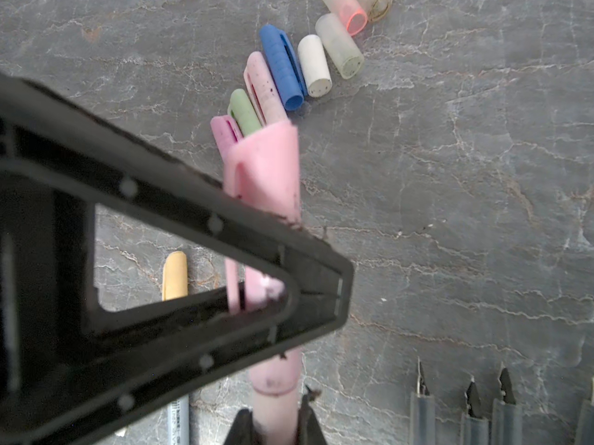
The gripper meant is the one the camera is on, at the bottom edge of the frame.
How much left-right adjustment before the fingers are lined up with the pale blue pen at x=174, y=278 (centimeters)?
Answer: Centering the tool tip on the pale blue pen at x=174, y=278 calls for a sideways translation of 5.8 centimeters to the left.
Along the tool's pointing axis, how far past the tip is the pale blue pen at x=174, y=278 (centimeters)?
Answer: The pale blue pen at x=174, y=278 lies ahead of the gripper tips, along the gripper axis, by 10.1 centimeters.
